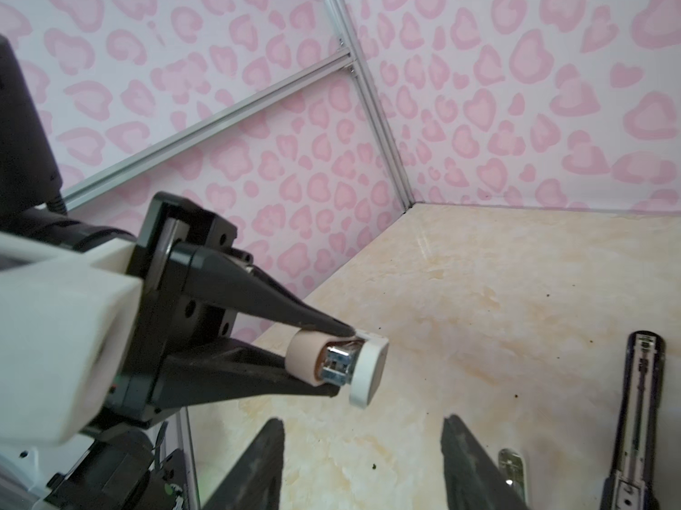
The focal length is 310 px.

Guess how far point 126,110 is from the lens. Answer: 605 mm.
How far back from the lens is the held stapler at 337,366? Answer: Maybe 137 mm.
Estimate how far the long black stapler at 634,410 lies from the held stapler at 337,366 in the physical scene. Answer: Looks like 278 mm.
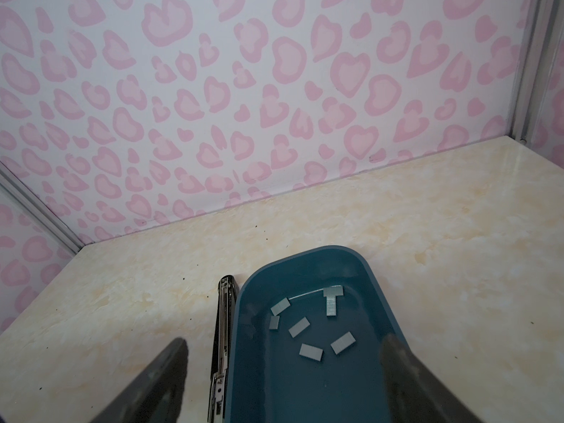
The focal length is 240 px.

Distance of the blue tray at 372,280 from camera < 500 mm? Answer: Yes
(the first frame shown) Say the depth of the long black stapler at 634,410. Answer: Close to 236 mm.
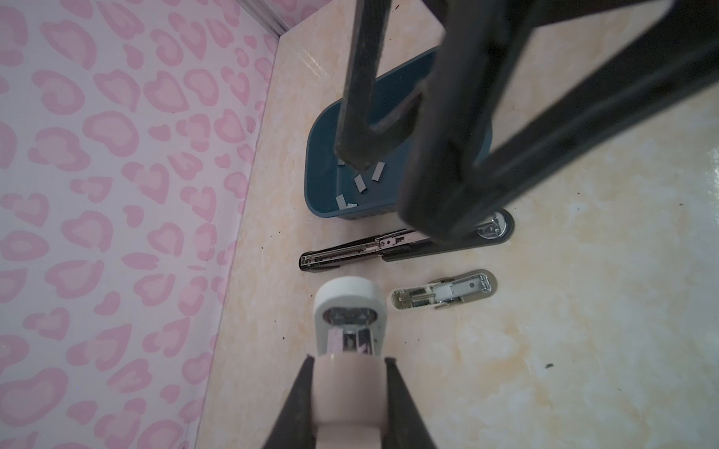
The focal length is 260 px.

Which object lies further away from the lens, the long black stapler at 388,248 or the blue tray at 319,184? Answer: The blue tray is deeper.
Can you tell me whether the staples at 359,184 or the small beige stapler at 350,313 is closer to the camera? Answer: The small beige stapler is closest.
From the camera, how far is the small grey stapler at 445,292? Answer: It's roughly 280 mm from the lens.
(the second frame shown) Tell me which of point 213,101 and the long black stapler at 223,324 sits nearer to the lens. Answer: Closer: the long black stapler at 223,324
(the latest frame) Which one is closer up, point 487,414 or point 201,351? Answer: Point 487,414, by the look of it.
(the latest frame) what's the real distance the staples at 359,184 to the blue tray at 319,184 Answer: Around 62 mm, point to point.
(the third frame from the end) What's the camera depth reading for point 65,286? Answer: I'd estimate 69 mm.
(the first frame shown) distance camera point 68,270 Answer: Around 75 mm.
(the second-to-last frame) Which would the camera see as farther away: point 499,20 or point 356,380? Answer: It would be point 499,20.
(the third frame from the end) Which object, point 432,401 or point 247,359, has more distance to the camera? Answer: Farther: point 432,401
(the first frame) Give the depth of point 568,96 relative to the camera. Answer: That's 464 mm.
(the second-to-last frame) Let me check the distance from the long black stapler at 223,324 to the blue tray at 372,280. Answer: I'd say 202 mm.
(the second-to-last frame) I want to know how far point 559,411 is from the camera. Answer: I'd say 191 mm.
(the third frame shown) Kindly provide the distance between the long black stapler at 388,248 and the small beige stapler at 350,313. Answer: ~237 mm
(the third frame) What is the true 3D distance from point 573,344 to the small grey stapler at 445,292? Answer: It comes to 109 mm.
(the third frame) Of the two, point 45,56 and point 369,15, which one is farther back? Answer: I'd go with point 45,56.
